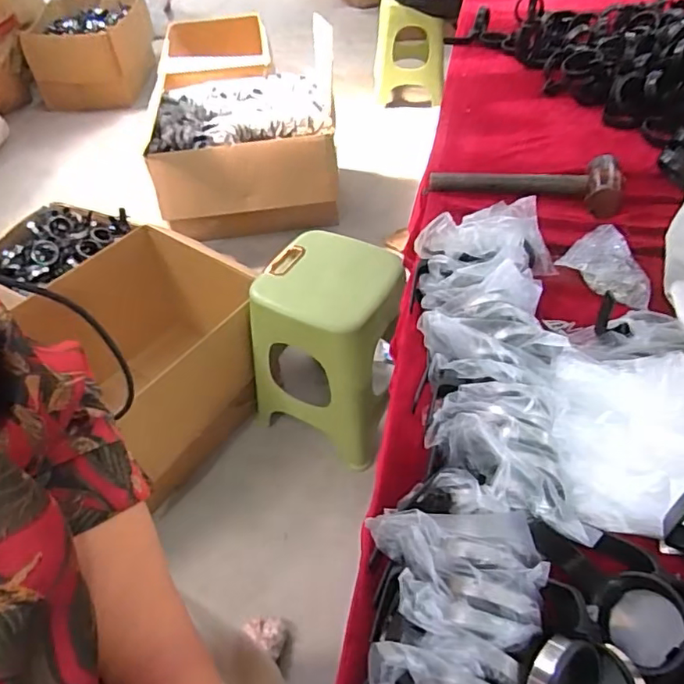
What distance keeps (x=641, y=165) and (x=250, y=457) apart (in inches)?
41.72

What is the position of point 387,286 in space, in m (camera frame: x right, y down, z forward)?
(0.097, -0.119, 1.170)

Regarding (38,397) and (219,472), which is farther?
(219,472)

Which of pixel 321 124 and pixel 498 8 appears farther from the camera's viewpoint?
pixel 321 124

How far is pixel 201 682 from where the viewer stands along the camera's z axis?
0.883ft

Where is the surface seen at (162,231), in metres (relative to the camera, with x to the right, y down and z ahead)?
(-0.510, -0.314, 1.544)

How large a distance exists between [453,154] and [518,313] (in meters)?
0.534

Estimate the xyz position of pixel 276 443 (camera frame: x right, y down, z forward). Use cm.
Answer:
(-17.2, 26.5, 141.0)

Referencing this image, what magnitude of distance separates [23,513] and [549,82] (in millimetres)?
1283

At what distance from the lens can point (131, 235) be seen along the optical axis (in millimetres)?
1548

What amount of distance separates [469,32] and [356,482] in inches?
46.79

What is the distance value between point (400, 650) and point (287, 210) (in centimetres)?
170.4

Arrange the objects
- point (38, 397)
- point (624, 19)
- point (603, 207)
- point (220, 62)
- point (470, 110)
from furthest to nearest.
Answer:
point (220, 62) > point (624, 19) > point (470, 110) > point (603, 207) > point (38, 397)

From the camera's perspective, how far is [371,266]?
121.9 centimetres

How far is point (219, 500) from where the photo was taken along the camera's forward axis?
4.315 feet

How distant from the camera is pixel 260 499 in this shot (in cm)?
132.2

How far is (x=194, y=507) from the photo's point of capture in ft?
4.258

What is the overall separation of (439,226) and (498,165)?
46.8 cm

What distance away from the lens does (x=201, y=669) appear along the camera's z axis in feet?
0.895

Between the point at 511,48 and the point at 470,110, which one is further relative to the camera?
the point at 511,48

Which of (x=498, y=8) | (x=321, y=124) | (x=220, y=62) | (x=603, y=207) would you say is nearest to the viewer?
(x=603, y=207)

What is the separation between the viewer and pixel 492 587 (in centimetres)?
40.3

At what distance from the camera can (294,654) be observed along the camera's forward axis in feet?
3.578
